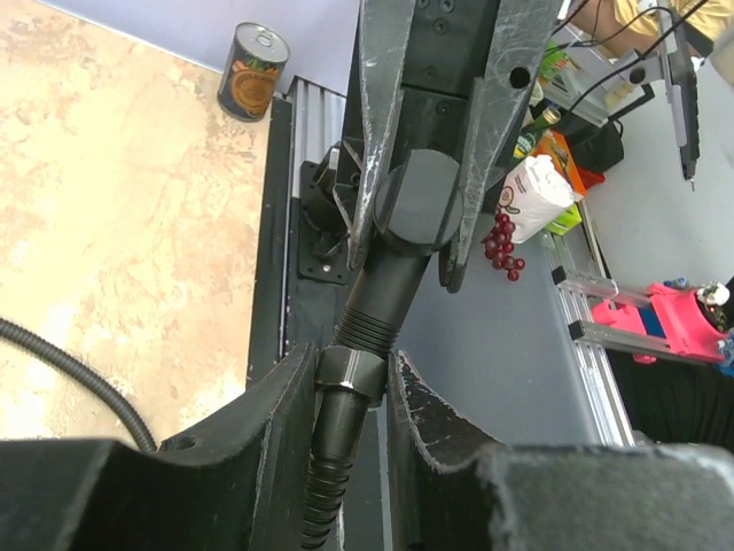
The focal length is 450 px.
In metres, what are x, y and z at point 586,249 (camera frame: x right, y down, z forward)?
(1.242, -0.172, 2.604)

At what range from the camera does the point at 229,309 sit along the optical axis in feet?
1.639

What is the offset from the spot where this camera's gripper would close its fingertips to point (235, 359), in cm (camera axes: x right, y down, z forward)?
(-13.9, 6.1, 32.6)

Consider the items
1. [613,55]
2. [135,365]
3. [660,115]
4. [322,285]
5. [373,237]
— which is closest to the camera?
[373,237]

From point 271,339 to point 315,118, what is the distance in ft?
1.316

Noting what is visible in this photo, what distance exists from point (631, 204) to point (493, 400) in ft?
7.647

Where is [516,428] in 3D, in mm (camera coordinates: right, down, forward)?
(194, 204, 607)

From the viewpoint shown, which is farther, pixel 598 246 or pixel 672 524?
pixel 598 246

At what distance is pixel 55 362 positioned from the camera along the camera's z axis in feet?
1.270

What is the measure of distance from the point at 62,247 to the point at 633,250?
2.620 meters

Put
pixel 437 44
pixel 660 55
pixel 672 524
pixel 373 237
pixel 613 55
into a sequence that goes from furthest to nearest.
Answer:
pixel 613 55, pixel 660 55, pixel 437 44, pixel 373 237, pixel 672 524

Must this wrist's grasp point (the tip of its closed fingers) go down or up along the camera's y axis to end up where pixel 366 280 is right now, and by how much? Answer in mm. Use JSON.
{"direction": "up", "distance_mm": 24}

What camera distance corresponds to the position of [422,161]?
0.112m

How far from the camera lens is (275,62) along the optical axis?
1.920 ft

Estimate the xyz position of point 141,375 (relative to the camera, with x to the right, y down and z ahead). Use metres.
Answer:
(-0.221, 0.092, 0.421)

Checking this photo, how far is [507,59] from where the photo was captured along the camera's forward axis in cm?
15.3

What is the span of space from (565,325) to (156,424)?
2.150ft

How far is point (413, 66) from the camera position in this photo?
176 millimetres

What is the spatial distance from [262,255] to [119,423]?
242 millimetres

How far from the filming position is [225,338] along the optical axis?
480 millimetres

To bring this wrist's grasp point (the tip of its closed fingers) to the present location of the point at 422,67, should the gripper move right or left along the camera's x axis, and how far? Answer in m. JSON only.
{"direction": "right", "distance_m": 0.027}

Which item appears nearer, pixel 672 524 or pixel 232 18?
pixel 672 524

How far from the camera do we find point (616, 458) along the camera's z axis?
33 millimetres

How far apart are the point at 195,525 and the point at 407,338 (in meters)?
0.546

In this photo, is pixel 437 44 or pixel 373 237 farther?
pixel 437 44

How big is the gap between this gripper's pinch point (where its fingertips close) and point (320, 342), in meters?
0.388

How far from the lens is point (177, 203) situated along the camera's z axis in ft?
1.743
